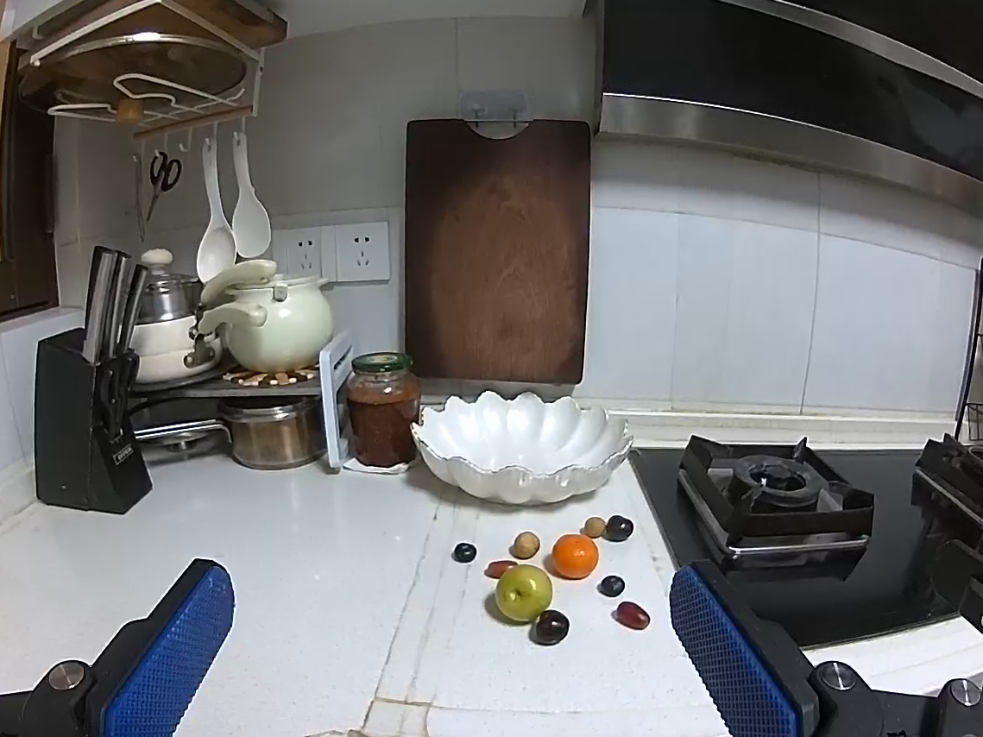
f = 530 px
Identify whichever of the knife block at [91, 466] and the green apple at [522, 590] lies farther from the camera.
the knife block
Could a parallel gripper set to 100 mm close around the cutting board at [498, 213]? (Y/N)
N
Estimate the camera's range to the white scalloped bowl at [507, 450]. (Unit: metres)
0.756 m
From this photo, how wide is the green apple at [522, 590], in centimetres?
4.9 cm
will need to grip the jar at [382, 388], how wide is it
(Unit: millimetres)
95 mm
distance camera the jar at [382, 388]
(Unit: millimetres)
691 mm
